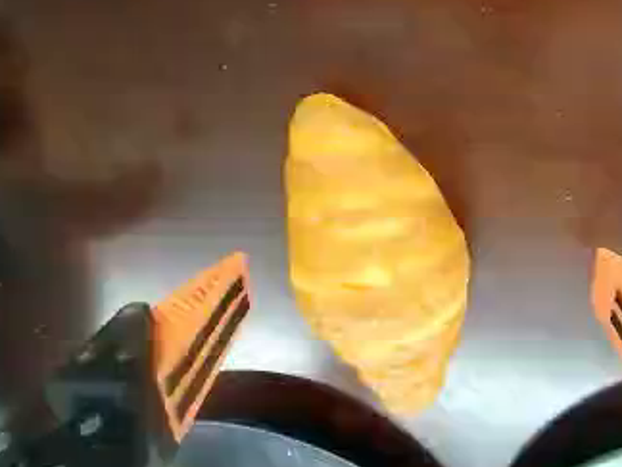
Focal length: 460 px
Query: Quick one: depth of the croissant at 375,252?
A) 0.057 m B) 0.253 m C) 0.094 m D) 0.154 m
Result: D)
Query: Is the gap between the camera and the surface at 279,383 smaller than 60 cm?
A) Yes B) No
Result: A)
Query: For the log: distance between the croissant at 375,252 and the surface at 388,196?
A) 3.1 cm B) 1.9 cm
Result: B)
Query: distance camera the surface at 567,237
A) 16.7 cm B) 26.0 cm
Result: A)
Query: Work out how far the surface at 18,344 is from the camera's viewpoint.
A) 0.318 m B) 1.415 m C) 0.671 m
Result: A)
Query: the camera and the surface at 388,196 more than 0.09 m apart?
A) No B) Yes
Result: B)
